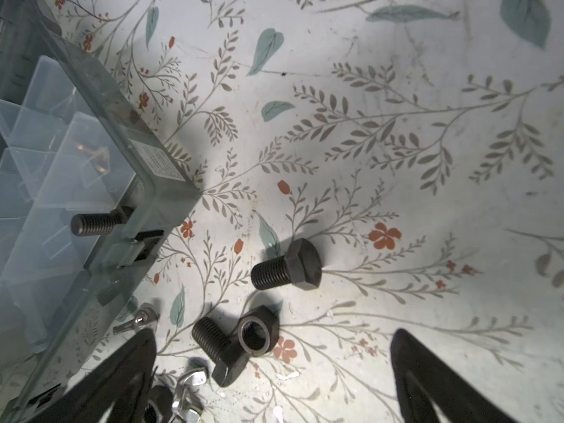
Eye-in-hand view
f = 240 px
- the black screw forward offset from the gripper tips along the gripper's pointing direction: 42 mm.
- sideways offset of the black screw from fingertips: Right 5 mm.
